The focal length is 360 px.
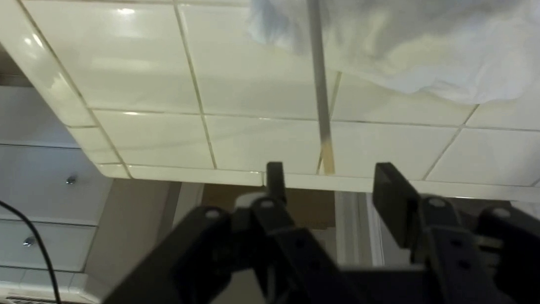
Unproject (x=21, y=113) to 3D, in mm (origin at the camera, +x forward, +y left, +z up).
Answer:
(1500, 1039, 160)

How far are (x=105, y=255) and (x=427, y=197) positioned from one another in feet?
4.491

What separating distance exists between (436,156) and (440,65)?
131 mm

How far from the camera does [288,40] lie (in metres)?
0.240

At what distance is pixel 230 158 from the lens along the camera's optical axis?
382 mm

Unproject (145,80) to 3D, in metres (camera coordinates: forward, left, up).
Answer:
(0.288, 0.100, 0.058)

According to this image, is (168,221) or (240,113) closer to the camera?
(240,113)

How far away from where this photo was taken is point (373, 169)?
1.250ft

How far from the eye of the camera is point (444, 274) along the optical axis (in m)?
0.085

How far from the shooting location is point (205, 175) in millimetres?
418

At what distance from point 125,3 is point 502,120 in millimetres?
303

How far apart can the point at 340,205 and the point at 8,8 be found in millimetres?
1950

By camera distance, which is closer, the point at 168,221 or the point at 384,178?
the point at 384,178

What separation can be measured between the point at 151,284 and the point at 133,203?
1.545 metres

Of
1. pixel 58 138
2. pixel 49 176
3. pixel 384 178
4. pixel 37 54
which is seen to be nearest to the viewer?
pixel 384 178

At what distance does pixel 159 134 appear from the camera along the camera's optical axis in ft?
1.160

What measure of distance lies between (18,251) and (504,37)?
141.9 centimetres

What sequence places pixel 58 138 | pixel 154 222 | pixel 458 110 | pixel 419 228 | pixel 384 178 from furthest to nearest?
pixel 154 222, pixel 58 138, pixel 458 110, pixel 384 178, pixel 419 228

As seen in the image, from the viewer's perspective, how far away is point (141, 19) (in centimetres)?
23.9

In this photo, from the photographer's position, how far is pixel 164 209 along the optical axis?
1906 millimetres

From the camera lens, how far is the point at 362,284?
8.7 cm

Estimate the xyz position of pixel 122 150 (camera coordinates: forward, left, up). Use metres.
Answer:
(0.381, 0.157, 0.002)
